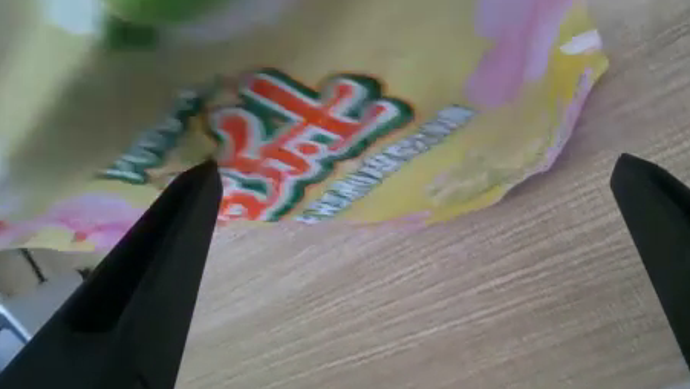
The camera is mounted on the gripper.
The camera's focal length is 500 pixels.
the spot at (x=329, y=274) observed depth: 29.5 centimetres
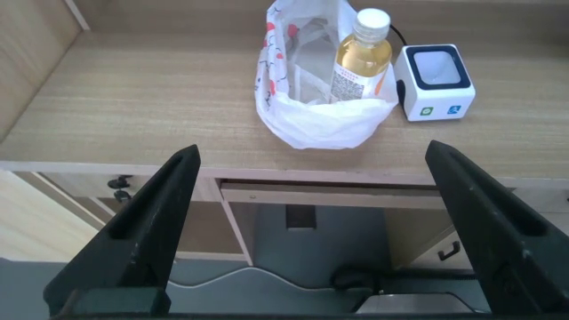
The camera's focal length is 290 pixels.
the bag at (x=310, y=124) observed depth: 36.8 centimetres
